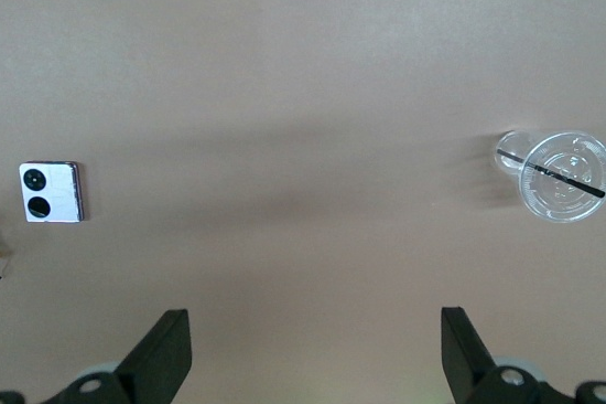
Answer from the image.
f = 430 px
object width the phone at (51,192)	0.081 meters.
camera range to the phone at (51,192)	0.586 meters.
